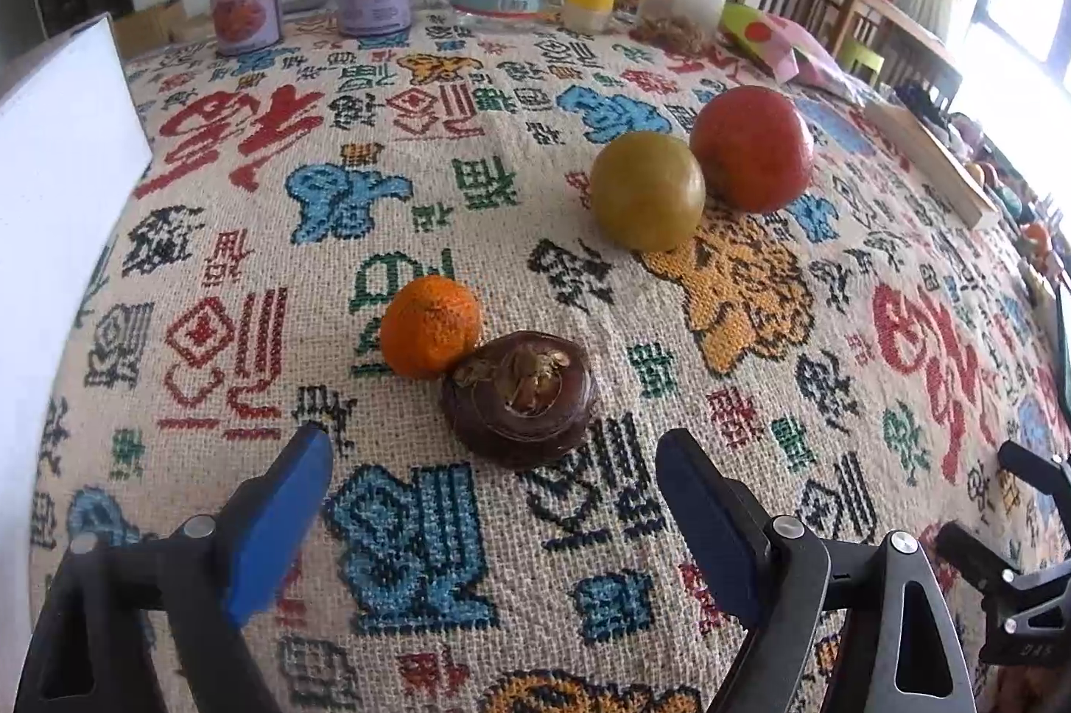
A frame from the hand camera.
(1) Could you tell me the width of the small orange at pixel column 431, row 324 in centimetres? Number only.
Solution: 3.2
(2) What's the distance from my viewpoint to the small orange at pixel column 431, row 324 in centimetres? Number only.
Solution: 12.4
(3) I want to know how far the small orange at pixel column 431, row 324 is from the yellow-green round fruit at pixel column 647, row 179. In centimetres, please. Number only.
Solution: 9.8
